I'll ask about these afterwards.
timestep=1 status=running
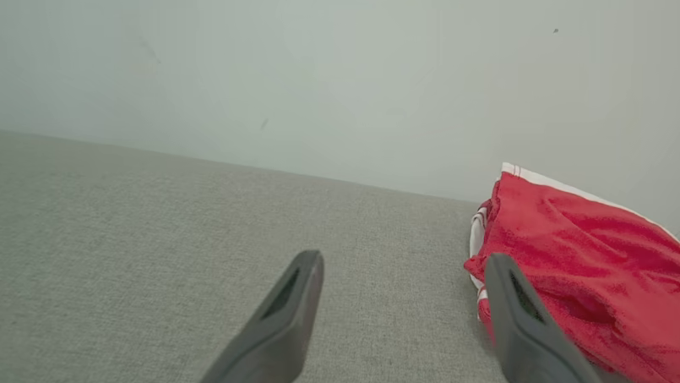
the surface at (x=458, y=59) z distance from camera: 55 centimeters
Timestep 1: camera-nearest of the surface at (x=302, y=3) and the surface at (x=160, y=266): The surface at (x=160, y=266)
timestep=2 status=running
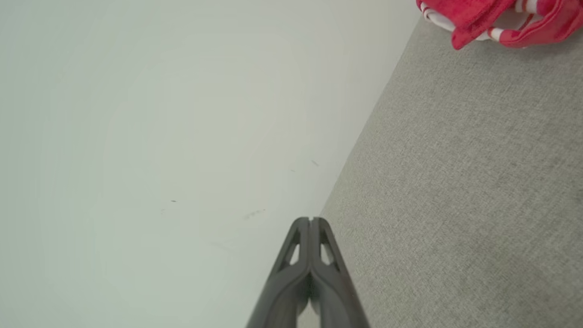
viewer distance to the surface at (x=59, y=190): 50 centimeters
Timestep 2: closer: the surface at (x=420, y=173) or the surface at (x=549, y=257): The surface at (x=549, y=257)
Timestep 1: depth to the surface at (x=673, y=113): 54 centimeters
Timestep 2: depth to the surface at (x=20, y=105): 45 centimeters
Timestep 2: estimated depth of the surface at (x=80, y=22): 44 centimeters
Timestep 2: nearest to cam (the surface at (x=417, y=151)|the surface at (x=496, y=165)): The surface at (x=496, y=165)
